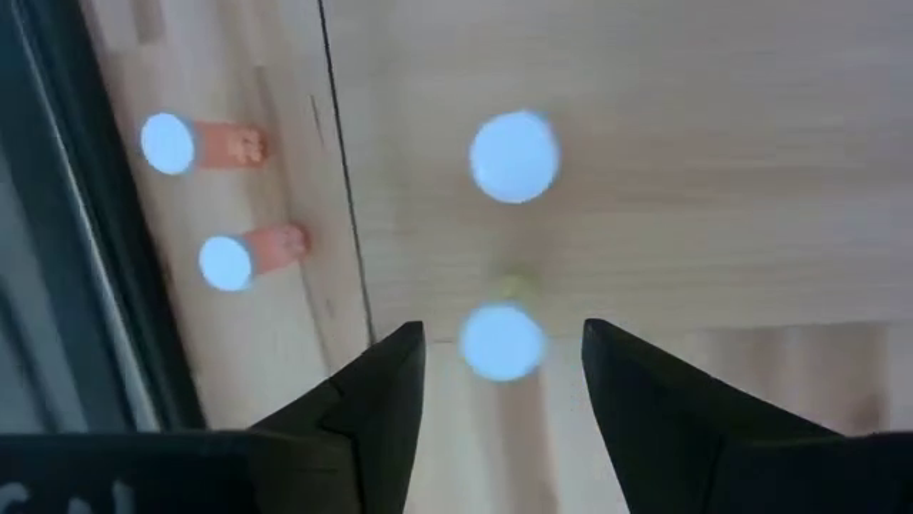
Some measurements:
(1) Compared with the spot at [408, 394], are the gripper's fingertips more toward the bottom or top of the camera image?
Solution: top
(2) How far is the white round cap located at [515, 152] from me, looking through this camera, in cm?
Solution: 13.2 centimeters
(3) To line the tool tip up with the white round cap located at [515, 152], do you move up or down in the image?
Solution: up
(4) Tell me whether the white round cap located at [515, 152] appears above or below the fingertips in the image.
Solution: above
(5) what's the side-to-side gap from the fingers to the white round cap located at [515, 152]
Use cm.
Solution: 0.5 centimeters right
